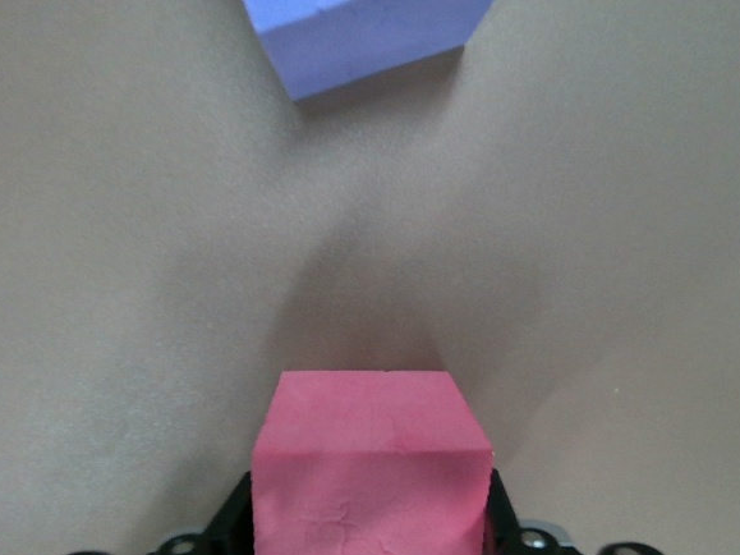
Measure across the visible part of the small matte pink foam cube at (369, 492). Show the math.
Physical span ≈ 5.7 cm
Opposite edges: (253, 492), (487, 492)
Apparent span = 487 - 253 = 234 px
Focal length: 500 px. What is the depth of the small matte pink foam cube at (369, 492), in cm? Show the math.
Distance from the camera = focal length × physical span / apparent span = 500 × 5.7 / 234 = 12.2 cm
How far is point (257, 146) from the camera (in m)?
0.156
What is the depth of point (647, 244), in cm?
17.7
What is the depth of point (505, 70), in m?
0.159
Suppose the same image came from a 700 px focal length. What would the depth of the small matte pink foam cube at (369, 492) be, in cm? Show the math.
Distance from the camera = focal length × physical span / apparent span = 700 × 5.7 / 234 = 17.1 cm
